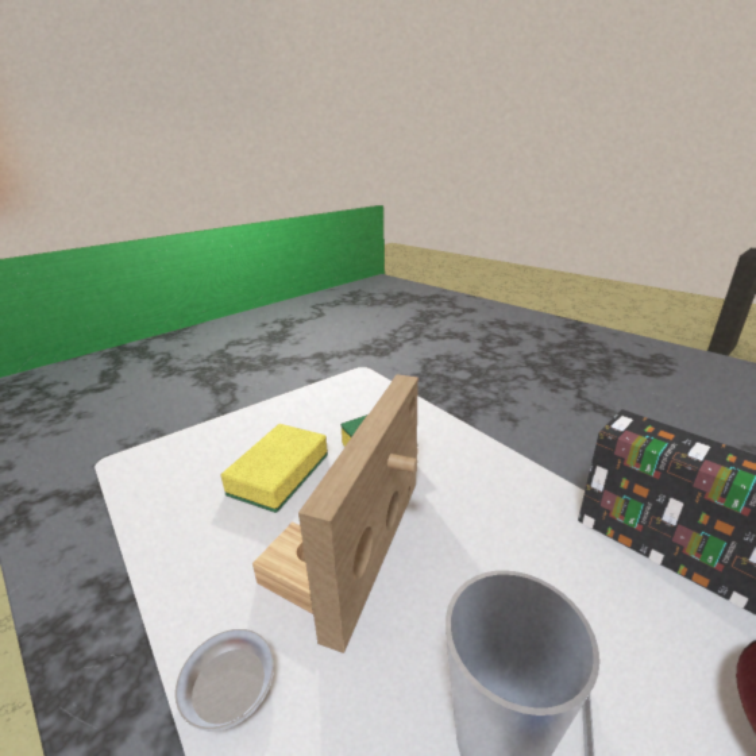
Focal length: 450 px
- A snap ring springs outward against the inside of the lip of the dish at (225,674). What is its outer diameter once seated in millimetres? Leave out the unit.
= 65
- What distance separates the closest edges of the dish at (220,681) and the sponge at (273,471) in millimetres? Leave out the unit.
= 140
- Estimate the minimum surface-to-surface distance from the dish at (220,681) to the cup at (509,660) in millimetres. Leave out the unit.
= 128
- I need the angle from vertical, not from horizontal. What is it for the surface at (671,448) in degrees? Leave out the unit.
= 90
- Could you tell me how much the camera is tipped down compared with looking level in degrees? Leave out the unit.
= 28
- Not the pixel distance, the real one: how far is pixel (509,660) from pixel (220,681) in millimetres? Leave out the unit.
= 208
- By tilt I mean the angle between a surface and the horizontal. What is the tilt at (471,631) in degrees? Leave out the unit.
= 84
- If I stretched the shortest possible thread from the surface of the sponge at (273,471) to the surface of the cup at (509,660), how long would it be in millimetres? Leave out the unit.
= 250
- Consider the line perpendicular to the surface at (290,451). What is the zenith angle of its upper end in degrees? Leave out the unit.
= 0
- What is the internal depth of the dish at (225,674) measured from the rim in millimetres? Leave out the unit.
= 12
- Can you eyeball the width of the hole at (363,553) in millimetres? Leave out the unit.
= 42
